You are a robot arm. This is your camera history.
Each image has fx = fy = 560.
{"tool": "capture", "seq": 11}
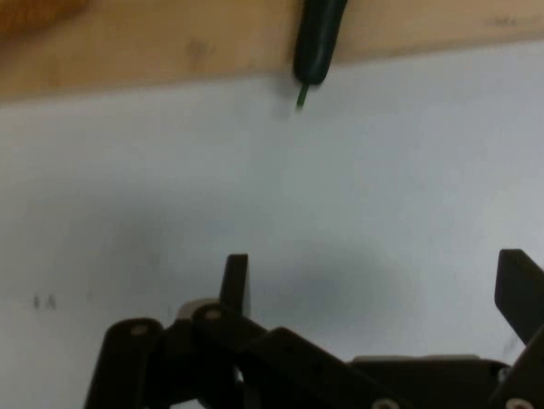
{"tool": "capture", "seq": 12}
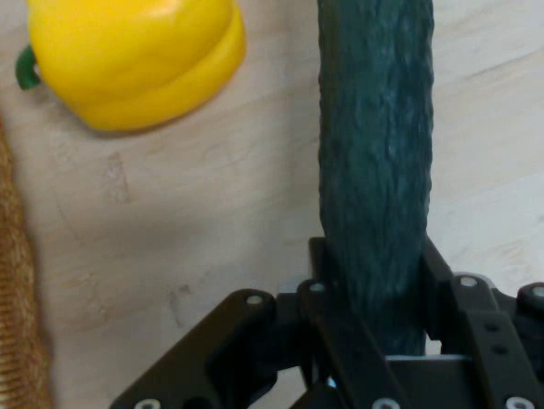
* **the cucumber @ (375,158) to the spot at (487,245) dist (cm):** 11.2
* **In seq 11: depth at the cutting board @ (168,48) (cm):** 32.5
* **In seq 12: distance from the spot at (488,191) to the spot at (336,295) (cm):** 14.1
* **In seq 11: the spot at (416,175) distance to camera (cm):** 31.0
